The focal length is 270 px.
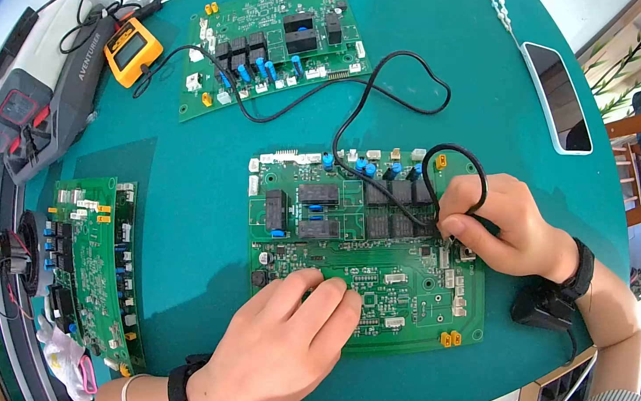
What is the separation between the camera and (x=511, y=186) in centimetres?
14.8

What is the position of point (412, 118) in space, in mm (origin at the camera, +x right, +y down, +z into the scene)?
(84, -78, 234)

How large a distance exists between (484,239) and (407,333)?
10.5cm

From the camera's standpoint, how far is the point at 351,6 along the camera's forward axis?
259 mm

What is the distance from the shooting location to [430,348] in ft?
0.640

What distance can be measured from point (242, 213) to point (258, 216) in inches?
0.89

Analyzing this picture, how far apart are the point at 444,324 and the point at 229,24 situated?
15.39 inches

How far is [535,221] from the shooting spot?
0.464ft

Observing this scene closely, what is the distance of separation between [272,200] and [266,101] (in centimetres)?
10.8

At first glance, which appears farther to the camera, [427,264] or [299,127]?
[299,127]

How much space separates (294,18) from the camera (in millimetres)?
223

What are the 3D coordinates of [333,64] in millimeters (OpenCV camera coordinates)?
(9, -134, 243)

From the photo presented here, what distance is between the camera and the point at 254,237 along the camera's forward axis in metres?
0.217

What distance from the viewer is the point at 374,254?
0.698 feet

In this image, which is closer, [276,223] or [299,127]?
[276,223]

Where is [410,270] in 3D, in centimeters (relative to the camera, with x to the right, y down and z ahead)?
(7.3, 5.7, 20.7)

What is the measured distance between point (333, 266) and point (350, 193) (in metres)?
0.060

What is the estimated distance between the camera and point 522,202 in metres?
0.138

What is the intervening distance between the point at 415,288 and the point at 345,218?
82 mm

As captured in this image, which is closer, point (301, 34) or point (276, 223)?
point (276, 223)

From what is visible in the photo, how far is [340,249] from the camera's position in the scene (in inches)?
8.51
